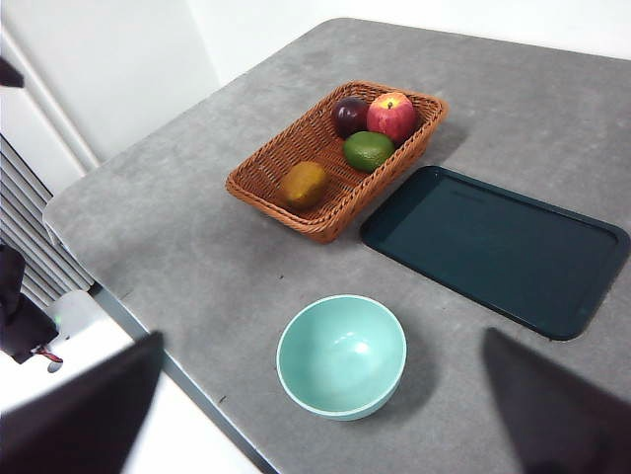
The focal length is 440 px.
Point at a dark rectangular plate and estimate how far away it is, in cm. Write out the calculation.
Position in the image: (493, 247)
Edge pixels: (397, 189), (605, 293)
Size in pixels = √((605 - 397)² + (293 - 189)²) = 233 px
Physical size ≈ 26.9 cm
Distance = focal length · physical size / size in pixels = 440 · 26.9 / 233 = 50.8 cm
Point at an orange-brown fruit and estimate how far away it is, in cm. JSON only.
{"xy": [303, 183], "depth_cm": 58.8}
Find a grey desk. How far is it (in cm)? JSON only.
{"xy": [196, 216], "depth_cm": 66.4}
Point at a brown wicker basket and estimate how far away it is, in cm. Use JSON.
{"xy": [285, 157], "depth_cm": 65.7}
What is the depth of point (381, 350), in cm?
44.3
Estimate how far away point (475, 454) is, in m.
0.38
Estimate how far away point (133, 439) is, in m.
0.11
